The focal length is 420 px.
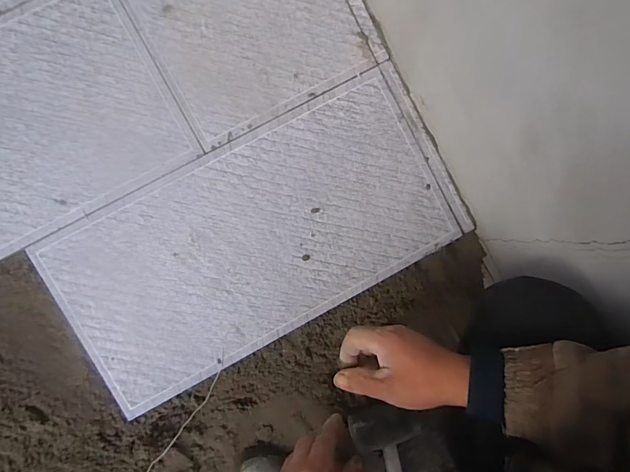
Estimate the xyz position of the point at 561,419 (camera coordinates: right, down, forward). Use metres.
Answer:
(0.205, 0.153, 0.340)

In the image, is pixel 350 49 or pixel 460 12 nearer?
pixel 460 12

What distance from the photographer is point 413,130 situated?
0.674 metres

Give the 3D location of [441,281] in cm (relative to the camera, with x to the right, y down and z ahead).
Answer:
(21.2, 7.7, 70.2)

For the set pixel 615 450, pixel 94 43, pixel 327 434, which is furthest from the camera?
pixel 94 43

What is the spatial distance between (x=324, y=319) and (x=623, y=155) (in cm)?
44.4

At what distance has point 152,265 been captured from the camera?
64.2 centimetres

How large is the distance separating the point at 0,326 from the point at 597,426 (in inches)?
30.20

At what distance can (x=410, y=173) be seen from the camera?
2.221 ft

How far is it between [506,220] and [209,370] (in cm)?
49.4

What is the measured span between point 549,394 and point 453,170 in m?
0.396

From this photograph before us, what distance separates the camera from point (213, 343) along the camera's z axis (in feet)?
2.128

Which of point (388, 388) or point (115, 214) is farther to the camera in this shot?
point (115, 214)

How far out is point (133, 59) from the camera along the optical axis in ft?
2.106

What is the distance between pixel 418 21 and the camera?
54.2 cm

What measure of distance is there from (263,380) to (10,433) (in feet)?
1.267

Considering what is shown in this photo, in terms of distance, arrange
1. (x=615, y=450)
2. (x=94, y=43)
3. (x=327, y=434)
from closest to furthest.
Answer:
(x=615, y=450), (x=327, y=434), (x=94, y=43)

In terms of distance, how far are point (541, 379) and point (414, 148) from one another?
1.366ft

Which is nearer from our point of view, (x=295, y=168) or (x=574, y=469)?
(x=574, y=469)

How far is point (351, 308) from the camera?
0.671 meters

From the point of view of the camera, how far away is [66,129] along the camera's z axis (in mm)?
633

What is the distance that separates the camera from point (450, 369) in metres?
0.388

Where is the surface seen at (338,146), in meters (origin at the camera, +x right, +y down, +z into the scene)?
(0.036, -0.139, 0.667)
